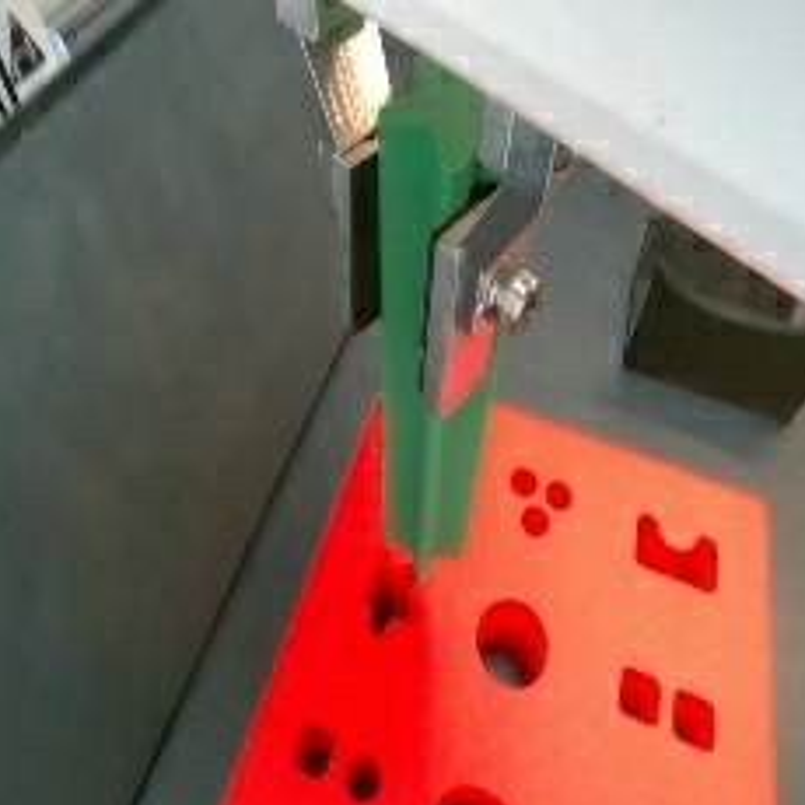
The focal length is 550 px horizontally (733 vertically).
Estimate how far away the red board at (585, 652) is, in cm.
27.5
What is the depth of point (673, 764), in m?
0.249
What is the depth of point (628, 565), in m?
0.294
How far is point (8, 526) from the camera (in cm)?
26.4
